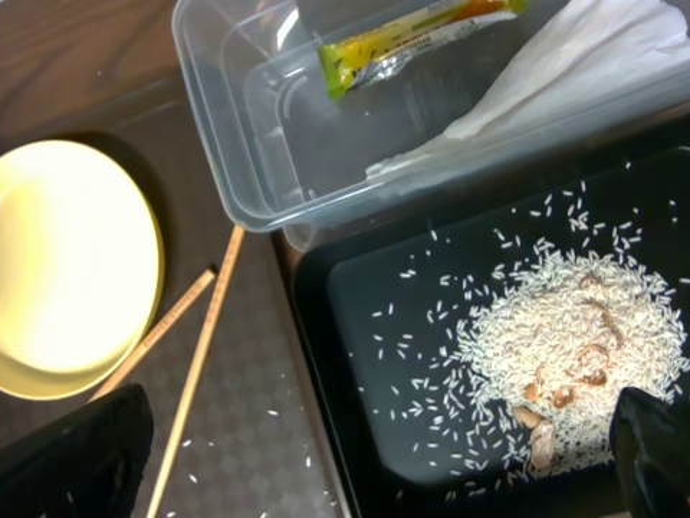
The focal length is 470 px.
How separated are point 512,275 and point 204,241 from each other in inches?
8.41

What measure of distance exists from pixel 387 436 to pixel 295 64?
0.851 ft

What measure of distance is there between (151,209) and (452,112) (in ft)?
0.74

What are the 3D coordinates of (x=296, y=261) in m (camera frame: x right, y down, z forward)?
(-0.032, 0.001, 0.326)

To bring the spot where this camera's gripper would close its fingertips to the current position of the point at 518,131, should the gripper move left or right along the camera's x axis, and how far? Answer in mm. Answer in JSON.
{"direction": "right", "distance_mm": 90}

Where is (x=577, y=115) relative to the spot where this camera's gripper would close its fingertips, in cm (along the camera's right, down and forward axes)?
(11.7, -11.0, 14.2)

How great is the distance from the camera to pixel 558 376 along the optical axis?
276mm

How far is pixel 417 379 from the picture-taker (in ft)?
0.98

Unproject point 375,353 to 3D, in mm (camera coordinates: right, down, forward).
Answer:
(21, 62, 306)

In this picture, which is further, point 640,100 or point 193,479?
point 193,479

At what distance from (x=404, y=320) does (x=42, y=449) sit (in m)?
0.24

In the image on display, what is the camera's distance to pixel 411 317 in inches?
11.88

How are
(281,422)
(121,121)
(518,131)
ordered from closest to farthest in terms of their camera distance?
(518,131) → (281,422) → (121,121)

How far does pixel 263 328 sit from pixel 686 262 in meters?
0.27

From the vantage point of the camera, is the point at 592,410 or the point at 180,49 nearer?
the point at 180,49

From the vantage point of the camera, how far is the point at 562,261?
0.920 feet

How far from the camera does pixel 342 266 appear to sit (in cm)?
31.5

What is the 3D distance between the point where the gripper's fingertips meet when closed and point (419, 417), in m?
0.22

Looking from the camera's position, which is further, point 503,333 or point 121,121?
point 121,121

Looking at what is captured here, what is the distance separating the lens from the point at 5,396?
0.38m

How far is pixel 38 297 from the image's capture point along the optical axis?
0.37 m

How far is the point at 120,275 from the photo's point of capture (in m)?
0.36

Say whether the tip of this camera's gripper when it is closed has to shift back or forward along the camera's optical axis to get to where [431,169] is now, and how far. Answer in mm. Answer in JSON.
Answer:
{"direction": "forward", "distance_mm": 160}

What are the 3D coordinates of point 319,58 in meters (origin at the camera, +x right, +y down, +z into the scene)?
(-0.016, -0.129, 0.300)

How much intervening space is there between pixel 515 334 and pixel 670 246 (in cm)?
10.6

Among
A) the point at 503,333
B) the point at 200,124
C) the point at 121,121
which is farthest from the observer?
the point at 121,121

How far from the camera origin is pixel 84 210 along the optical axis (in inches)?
14.43
